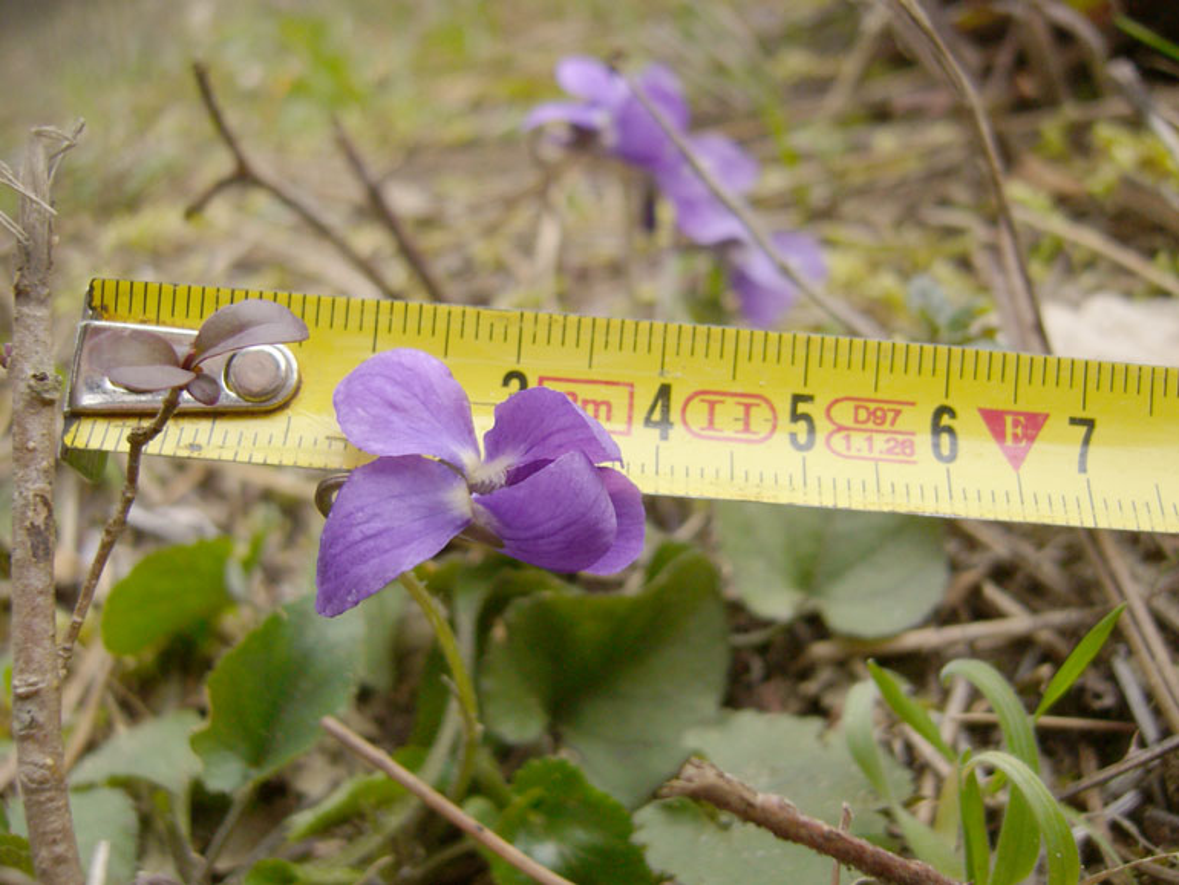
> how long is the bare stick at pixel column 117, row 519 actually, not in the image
I'd say 0.019 meters.
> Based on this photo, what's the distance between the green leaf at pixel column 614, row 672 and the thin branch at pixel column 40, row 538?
My estimate is 0.047 meters.
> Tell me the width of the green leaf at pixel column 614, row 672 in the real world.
About 0.017 meters across.
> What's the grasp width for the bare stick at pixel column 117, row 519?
Best guess: 0.001 meters.
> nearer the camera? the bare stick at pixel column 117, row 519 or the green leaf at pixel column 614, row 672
the bare stick
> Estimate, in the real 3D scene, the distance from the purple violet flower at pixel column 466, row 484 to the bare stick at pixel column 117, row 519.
0.023 meters or so.
